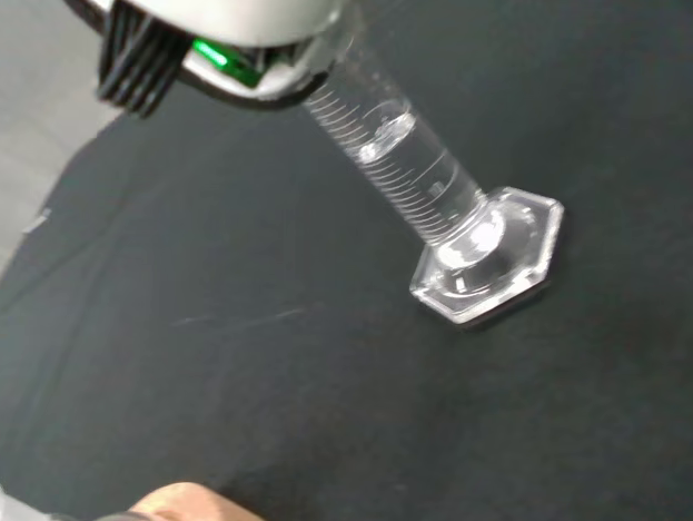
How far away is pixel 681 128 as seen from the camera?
0.776ft

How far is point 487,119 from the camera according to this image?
319 millimetres

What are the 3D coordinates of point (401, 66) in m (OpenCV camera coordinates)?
(0.034, -0.120, 0.422)

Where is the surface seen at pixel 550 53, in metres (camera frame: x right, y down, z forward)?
(0.095, -0.097, 0.321)

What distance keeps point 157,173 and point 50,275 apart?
0.141 meters

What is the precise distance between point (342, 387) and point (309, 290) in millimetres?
73

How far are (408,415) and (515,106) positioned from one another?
0.156m

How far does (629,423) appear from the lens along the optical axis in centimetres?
18.1

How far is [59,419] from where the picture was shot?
1.389 feet

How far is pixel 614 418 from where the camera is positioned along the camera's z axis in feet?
0.608

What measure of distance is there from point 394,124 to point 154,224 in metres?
0.369

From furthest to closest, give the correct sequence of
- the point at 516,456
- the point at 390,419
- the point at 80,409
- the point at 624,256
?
1. the point at 80,409
2. the point at 390,419
3. the point at 624,256
4. the point at 516,456

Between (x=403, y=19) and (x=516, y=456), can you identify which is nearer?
(x=516, y=456)

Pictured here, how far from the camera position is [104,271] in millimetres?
548

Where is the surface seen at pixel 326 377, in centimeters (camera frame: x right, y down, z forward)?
(-0.8, 4.8, 27.6)

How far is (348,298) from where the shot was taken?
11.88 inches

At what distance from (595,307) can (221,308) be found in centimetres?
21.9

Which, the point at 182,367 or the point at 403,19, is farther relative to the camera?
the point at 403,19

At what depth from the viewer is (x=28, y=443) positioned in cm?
43.2

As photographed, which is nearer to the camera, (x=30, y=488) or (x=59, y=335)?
(x=30, y=488)

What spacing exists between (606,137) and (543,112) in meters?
0.042

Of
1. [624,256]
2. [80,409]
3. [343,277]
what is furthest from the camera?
[80,409]

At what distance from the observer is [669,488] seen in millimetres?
164
